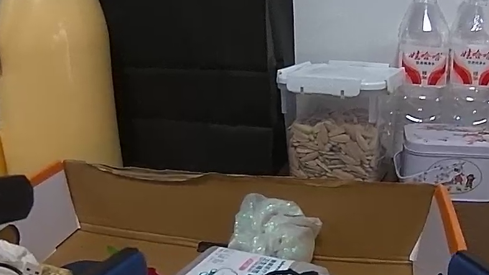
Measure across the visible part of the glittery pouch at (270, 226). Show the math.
Actual span ≈ 6.0 cm
Opposite edges: (234, 218), (316, 237)
Apparent span = √((316 - 234)² + (237 - 218)²) = 84 px
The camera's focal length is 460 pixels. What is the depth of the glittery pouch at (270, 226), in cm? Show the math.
Depth = focal length × actual span / apparent span = 460 × 6.0 / 84 = 32.9 cm
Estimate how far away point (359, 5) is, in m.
0.567
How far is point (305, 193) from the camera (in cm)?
35.0
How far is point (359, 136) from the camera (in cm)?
46.9
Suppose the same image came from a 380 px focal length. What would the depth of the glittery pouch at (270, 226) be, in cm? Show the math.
Depth = focal length × actual span / apparent span = 380 × 6.0 / 84 = 27.1 cm
